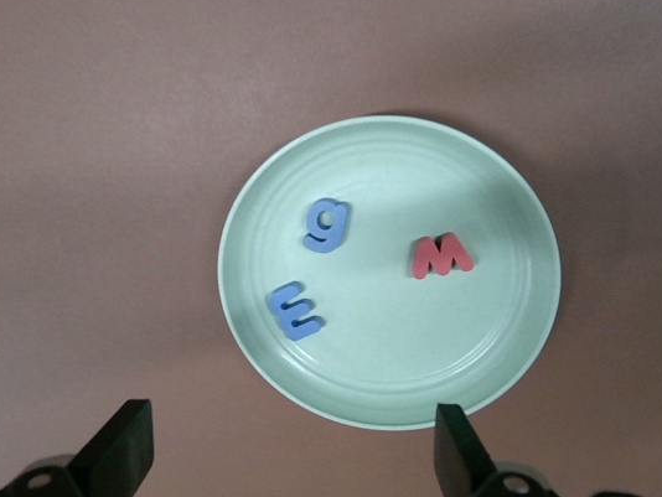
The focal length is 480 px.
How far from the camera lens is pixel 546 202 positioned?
0.282 metres

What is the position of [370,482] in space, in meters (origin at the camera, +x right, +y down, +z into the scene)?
(0.030, 0.179, 0.367)

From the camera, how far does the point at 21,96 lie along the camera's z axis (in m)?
0.305

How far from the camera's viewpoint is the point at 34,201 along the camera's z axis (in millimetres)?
328

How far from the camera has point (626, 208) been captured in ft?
0.910

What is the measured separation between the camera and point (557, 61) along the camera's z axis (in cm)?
25.8

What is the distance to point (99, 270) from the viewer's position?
1.111 feet

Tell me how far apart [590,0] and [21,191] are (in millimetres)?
368

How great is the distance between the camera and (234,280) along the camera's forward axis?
1.003 feet

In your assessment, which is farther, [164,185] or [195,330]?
[195,330]

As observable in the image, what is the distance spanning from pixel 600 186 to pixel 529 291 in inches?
2.84

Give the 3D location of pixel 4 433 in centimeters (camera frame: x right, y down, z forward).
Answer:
(-27.9, 15.8, 40.3)

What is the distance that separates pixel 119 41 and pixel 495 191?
9.41 inches

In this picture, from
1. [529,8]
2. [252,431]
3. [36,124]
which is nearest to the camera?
[529,8]

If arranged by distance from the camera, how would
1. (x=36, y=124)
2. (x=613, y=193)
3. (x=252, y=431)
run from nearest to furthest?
(x=613, y=193) < (x=36, y=124) < (x=252, y=431)

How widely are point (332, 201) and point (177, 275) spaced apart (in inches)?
4.87

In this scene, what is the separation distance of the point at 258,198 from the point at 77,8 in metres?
0.157

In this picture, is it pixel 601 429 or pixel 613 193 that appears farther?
pixel 601 429

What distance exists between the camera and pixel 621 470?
333 millimetres

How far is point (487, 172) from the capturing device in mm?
265

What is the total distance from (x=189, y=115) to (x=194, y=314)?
5.38 inches

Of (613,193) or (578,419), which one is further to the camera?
(578,419)

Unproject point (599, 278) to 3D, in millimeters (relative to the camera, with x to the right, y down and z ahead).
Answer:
(163, 18, 292)
